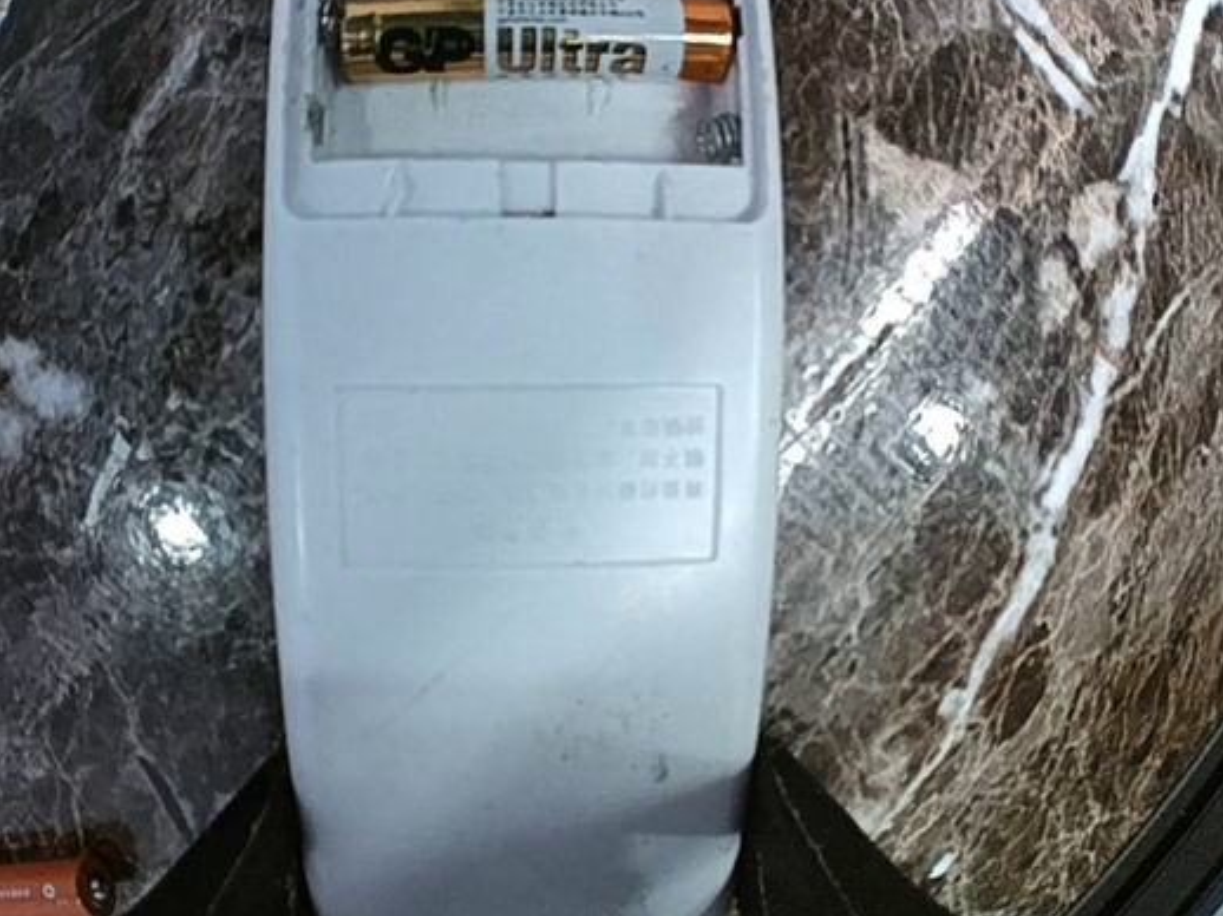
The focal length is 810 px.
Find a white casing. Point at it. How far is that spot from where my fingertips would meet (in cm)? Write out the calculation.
Where the fingertips would meet: at (525, 789), depth ≈ 9.2 cm
White casing: at (522, 404), depth ≈ 7.7 cm
Ahead = object depth - fingertip depth = 7.7 - 9.2 = -1.5 cm
Right of the fingertips ≈ -0.1 cm
Down from the fingertips ≈ -5.0 cm
Straight-line distance = √(ahead² + right² + down²) = √((-1.5)² + (-0.1)² + (-5.0)²) = 5.2 cm
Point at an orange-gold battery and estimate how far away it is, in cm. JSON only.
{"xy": [449, 36], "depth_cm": 8.1}
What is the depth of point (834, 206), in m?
0.10
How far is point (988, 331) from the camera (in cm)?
9.7
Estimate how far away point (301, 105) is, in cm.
7.8
